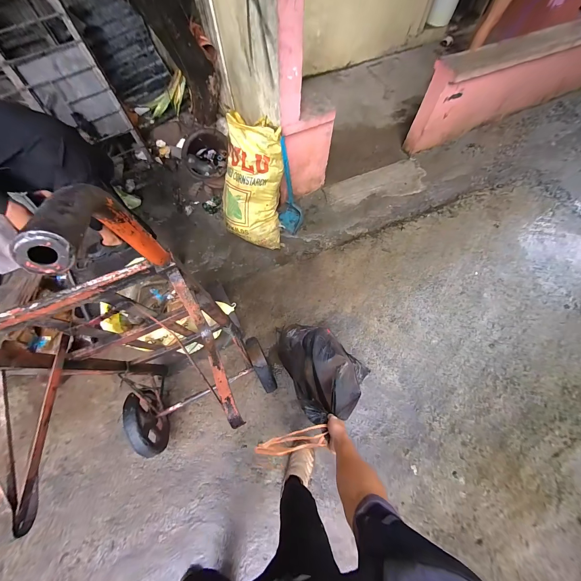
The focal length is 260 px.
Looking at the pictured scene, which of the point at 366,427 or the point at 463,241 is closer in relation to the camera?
the point at 366,427

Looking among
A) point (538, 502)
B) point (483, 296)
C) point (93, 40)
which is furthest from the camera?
point (93, 40)

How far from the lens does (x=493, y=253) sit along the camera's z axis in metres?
1.71

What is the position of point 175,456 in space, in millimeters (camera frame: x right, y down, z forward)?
(-558, 806, 1242)

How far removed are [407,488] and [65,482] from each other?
1.59 m

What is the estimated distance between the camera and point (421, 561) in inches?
8.79

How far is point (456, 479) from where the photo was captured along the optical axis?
118.2 cm

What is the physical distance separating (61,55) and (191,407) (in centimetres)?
226.5

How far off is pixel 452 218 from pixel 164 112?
7.805ft

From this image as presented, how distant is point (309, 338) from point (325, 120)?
1.25 metres

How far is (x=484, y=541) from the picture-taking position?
1087 mm

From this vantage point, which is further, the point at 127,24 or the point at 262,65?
the point at 127,24

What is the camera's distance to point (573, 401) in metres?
1.33

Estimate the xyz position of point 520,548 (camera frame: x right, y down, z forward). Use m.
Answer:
(0.977, 1.093, 1.088)

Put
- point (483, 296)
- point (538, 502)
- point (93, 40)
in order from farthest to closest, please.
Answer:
point (93, 40) > point (483, 296) > point (538, 502)

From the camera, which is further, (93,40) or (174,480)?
(93,40)

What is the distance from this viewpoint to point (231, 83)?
1.98m

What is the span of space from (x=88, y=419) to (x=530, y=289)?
269.0 cm

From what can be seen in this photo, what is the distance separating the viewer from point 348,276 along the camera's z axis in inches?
66.76

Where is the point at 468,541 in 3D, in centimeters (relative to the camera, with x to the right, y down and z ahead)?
(75.2, 106.1, 108.5)

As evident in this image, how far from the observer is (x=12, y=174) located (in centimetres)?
103.6

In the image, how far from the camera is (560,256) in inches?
68.71

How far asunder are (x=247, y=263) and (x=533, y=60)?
2.48m
